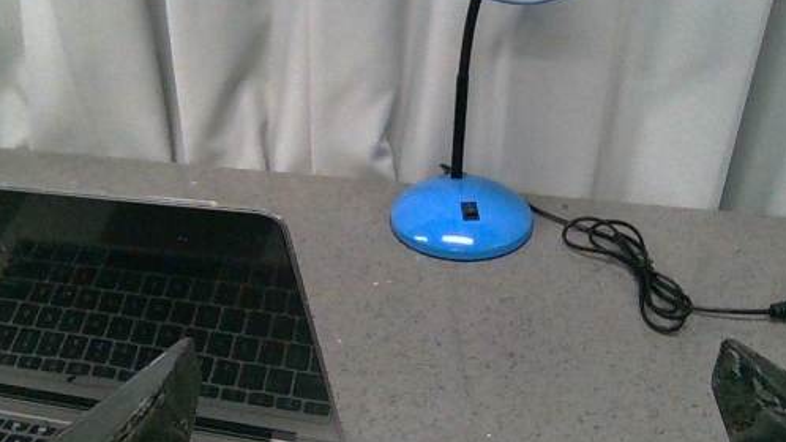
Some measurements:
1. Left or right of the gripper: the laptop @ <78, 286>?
Left, that's it.
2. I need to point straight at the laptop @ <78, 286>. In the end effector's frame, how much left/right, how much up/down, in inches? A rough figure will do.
Go 6 inches left and 5 inches down.
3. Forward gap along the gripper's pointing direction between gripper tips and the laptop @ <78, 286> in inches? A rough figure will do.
Still 7 inches.
